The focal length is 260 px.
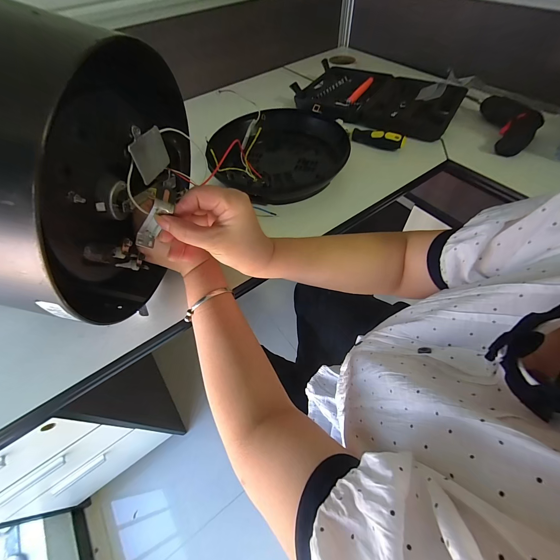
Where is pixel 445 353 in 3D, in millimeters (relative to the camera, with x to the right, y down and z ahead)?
(142, 63, 224)

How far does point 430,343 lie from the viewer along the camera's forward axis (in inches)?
9.55

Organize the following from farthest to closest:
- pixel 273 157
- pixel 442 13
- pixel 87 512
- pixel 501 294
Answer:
pixel 87 512, pixel 442 13, pixel 273 157, pixel 501 294

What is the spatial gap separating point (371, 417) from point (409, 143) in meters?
0.518

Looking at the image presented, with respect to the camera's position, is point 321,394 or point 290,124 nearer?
point 321,394

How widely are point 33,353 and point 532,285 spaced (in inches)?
21.01

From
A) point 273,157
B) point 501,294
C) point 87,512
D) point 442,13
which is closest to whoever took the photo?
point 501,294

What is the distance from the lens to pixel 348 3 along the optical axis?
0.769 meters

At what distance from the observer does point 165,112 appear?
0.950 ft

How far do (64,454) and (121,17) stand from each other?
0.888 metres

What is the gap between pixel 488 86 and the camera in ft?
1.922

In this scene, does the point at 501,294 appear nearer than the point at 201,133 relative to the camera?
Yes

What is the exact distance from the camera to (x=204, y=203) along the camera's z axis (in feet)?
0.783

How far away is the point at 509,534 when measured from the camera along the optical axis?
106 mm

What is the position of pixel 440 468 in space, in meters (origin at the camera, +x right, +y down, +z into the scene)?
(0.093, 0.109, 0.152)

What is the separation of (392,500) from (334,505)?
43 millimetres

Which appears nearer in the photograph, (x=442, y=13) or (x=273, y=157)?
(x=273, y=157)

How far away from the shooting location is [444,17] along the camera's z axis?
598 mm

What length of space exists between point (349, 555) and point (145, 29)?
84.9 cm

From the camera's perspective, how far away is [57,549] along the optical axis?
69.8cm

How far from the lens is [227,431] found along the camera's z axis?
9.29 inches

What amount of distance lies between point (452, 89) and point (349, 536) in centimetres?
78.6

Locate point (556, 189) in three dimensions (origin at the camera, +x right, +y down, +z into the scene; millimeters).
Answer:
(461, -151, 436)
